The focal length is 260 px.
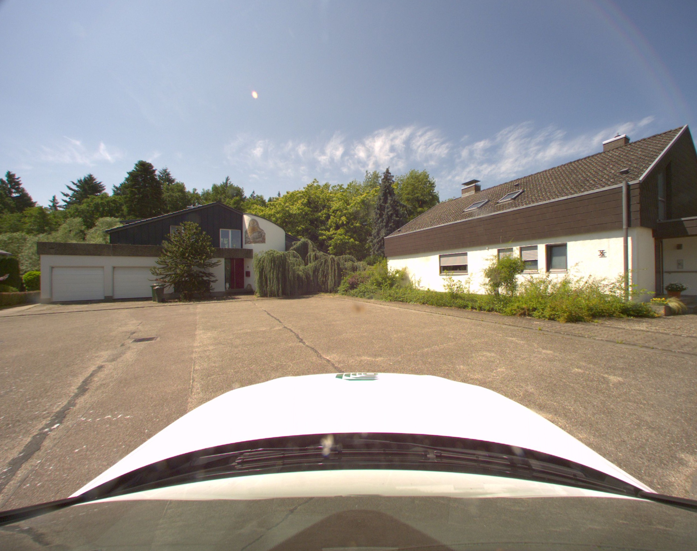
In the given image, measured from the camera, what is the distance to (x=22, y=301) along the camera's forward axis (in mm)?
17658

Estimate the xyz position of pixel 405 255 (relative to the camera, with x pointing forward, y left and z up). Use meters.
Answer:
(18.04, -3.61, 1.25)

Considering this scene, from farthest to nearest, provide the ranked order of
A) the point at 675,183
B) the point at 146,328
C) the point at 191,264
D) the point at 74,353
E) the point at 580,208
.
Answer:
the point at 191,264, the point at 675,183, the point at 580,208, the point at 146,328, the point at 74,353

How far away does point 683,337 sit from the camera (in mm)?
5241

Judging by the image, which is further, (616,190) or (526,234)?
(526,234)

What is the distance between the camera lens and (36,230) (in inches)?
2320

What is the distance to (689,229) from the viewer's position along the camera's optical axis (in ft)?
27.1

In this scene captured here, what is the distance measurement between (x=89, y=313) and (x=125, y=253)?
21.1ft

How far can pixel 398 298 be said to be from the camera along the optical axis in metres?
13.7

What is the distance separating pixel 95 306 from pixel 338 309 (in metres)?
13.9

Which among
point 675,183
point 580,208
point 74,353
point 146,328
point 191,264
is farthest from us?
point 191,264

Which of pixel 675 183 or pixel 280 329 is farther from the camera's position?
pixel 675 183

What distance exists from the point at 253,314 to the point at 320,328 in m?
4.49

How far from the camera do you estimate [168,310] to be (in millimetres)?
12348

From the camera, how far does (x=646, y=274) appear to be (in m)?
8.80

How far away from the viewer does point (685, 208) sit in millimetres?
10770

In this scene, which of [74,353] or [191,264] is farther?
[191,264]

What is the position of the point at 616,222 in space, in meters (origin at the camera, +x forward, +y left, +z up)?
(8.60, -8.67, 1.69)

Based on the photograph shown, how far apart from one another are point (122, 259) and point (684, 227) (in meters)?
27.1

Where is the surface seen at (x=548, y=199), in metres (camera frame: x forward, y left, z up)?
(10.41, -7.78, 2.92)

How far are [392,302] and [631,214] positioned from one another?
29.4 ft

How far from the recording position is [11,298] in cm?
1637

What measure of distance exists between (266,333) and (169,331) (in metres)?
3.25
